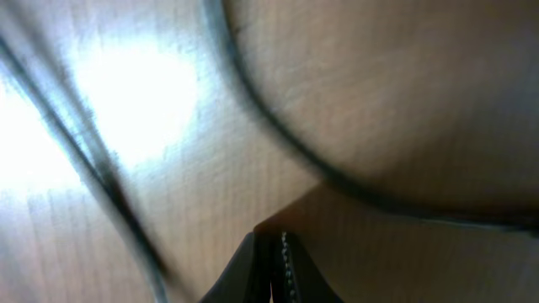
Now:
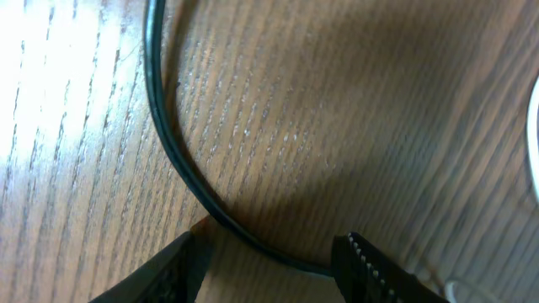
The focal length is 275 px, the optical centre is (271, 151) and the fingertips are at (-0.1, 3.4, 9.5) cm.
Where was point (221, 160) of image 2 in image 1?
[304, 104]
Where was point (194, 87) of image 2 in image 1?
[256, 27]
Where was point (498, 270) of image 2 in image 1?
out of view
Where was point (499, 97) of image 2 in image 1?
out of view
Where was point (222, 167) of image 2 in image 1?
[306, 112]
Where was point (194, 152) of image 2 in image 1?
[271, 101]
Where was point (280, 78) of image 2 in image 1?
out of view
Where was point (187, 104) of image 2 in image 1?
[252, 48]
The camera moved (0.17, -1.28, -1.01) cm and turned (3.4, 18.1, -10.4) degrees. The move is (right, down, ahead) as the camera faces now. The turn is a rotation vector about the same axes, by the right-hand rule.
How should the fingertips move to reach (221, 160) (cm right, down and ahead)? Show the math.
In image 1: (304, 104)
Lens distortion: small
Without the rotation = (304, 104) rotated by (-3.4, -18.1, 10.4) degrees = (223, 119)
Parallax in y = 119 − 160 = -41 px
Pixels from centre = 119 − 151 = -32 px
Depth = (focal length × move down − pixels from centre × move ahead) / parallax = (275 × (-1.28) − (-32) × (-1.01)) / (-41) = (-352 − 32.32) / (-41) = -384.32 / (-41) = 9.4 cm
Right of the camera = (x − centre x) × depth / focal length = (221 − 271) × 9.4 / 275 = -1.7 cm
Down from the camera = (y − centre y) × depth / focal length = (160 − 151) × 9.4 / 275 = 0.3 cm
Offset = (right, down, depth) − fingertips = (-1.7, 0.3, 9.4) − (-0.1, 3.4, 9.5) = (-1.6, -3.1, -0.1) cm
Is that point where the fingertips would close? no
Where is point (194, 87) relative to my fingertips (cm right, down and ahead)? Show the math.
In image 1: (256, 27)
Lens distortion: small
Without the rotation = (256, 27) rotated by (-3.4, -18.1, 10.4) degrees = (189, 31)
Parallax in y = 31 − 87 = -56 px
Pixels from centre = 31 − 151 = -120 px
Depth = (focal length × move down − pixels from centre × move ahead) / parallax = (275 × (-1.28) − (-120) × (-1.01)) / (-56) = (-352 − 121.2) / (-56) = -473.2 / (-56) = 8.4 cm
Right of the camera = (x − centre x) × depth / focal length = (194 − 271) × 8.4 / 275 = -2.4 cm
Down from the camera = (y − centre y) × depth / focal length = (87 − 151) × 8.4 / 275 = -2.0 cm
Offset = (right, down, depth) − fingertips = (-2.4, -2.0, 8.4) − (-0.1, 3.4, 9.5) = (-2.3, -5.4, -1.1) cm
Is that point where the fingertips would close? no
